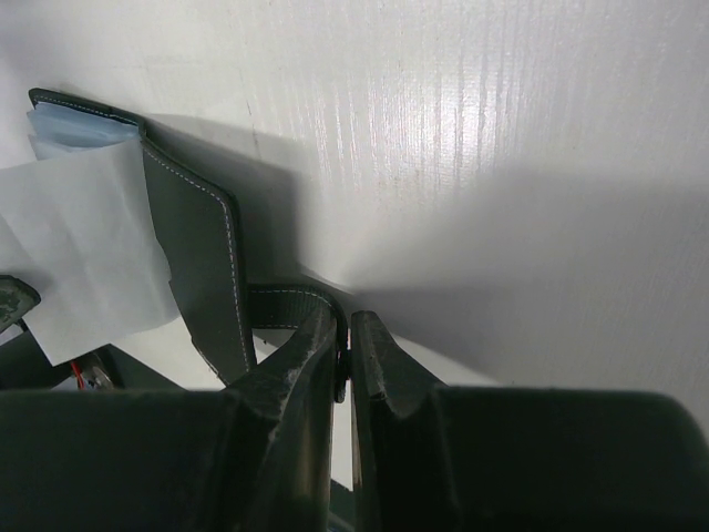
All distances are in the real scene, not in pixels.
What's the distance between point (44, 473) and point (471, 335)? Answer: 12.2 cm
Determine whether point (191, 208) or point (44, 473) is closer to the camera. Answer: point (44, 473)
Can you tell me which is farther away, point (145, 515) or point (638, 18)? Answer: point (638, 18)
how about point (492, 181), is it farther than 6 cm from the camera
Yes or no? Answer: yes
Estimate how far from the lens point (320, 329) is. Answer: 11.6 cm
